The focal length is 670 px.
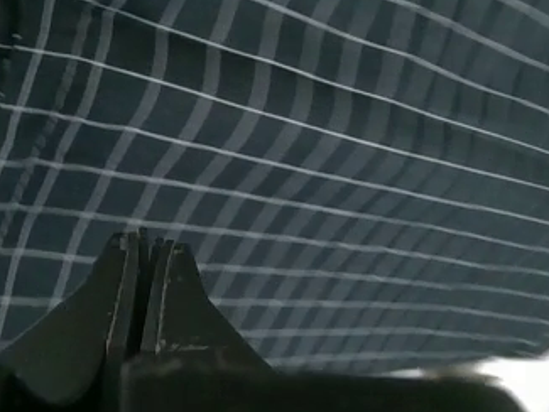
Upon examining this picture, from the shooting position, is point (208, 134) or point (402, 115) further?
point (402, 115)

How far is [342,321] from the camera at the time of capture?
32.1cm

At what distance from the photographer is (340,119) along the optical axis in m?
0.238

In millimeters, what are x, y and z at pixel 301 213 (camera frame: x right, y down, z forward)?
(10, 3, 257)

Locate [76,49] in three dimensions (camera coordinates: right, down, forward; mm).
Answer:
(-53, -42, 170)

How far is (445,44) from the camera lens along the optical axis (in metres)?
0.248

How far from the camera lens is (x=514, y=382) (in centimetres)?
54.1

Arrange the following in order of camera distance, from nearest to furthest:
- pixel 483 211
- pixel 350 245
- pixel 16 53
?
1. pixel 16 53
2. pixel 350 245
3. pixel 483 211

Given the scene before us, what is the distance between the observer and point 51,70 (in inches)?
6.70

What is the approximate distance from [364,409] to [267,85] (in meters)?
0.185

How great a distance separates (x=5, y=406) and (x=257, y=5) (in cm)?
17.1

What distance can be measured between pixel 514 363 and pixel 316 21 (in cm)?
38.7

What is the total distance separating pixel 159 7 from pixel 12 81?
0.045 meters

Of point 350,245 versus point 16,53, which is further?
point 350,245

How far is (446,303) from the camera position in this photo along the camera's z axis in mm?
367

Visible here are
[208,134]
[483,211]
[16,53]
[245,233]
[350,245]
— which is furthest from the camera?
[483,211]

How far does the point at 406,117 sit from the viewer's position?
0.257 meters

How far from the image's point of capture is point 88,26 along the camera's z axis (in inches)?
6.65

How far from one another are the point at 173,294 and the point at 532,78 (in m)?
0.231

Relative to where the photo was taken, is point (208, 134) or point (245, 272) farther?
point (245, 272)

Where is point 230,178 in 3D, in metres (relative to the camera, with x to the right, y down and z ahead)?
(-0.015, -0.010, 0.227)

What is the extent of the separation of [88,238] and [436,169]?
15.0 cm

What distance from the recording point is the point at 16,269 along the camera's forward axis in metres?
0.199
